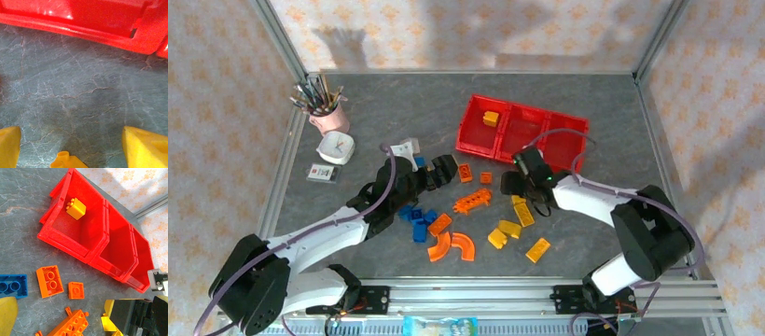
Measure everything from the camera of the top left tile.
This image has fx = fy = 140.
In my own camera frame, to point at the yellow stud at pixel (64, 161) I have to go down.
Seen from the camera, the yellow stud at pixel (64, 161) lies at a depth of 0.11 metres.
